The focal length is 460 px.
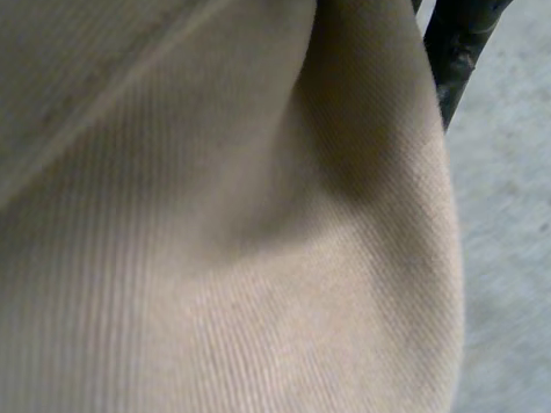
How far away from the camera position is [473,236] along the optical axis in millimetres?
495

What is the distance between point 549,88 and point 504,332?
259 millimetres

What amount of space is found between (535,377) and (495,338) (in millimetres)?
48

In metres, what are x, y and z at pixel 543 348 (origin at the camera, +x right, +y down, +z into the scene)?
(0.262, 0.139, 0.462)

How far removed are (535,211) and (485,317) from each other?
120 mm

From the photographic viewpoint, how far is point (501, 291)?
480mm

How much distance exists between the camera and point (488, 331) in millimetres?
481

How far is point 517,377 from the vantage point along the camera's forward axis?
18.42 inches

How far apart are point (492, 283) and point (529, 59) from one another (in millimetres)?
244

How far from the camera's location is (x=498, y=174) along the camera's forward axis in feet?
1.614

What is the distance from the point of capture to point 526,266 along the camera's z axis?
0.475m

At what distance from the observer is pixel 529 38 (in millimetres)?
494

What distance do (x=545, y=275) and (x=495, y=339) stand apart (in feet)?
0.267

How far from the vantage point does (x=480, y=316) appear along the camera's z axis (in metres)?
0.484

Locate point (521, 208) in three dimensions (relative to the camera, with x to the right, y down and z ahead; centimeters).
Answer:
(25.5, 0.1, 48.1)

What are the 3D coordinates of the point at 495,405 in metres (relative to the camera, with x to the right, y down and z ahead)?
(0.220, 0.198, 0.472)

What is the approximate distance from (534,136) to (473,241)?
128mm

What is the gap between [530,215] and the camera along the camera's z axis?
0.477m
